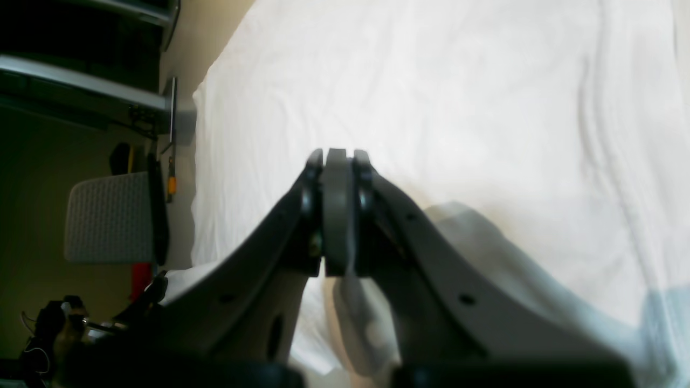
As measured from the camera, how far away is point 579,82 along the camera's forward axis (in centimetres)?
12.1

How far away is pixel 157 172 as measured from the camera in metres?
1.035

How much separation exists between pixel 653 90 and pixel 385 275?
118mm

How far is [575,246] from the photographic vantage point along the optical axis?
0.388ft

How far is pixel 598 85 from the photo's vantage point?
0.116 metres

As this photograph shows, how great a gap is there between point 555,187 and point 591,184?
12 millimetres

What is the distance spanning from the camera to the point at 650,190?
0.103 metres

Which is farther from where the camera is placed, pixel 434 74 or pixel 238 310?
pixel 434 74

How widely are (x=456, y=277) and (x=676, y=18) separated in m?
0.128

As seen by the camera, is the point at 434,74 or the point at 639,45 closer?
the point at 639,45

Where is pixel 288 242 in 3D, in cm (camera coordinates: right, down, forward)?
(-1.5, 1.2, 7.5)

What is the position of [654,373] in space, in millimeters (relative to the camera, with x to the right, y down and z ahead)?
(106, 61, 98)

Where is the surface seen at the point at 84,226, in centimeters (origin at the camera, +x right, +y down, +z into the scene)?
(-114.5, 14.2, 128.4)

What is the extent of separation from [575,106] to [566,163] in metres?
0.024

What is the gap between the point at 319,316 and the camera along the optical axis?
244 mm

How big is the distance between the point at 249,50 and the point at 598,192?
0.433 m

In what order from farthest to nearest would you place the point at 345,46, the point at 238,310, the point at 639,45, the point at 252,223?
the point at 252,223 → the point at 345,46 → the point at 639,45 → the point at 238,310

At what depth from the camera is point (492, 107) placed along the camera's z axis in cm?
14.8

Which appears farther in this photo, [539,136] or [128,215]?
[128,215]

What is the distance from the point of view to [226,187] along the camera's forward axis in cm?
45.3

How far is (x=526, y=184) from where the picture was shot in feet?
0.438

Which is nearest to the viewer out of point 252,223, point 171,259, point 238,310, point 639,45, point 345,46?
point 238,310

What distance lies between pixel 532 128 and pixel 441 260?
103 millimetres
